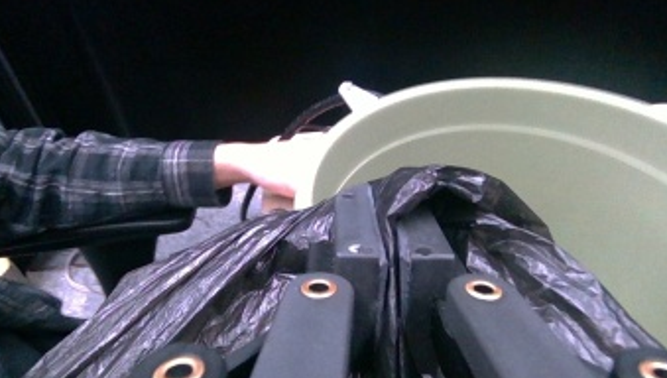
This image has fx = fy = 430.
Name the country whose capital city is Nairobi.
Kenya
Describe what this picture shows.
A robot gripper holds a black plastic bag at the rim of a pale green bin, while a person in a plaid sleeve reaches toward the bin from the left.
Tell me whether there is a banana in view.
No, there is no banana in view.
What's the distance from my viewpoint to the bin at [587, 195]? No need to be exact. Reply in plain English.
From where the picture was taken, the bin at [587, 195] is about 27 cm away.
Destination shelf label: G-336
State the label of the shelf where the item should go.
G-336
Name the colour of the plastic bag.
The plastic bag is black.
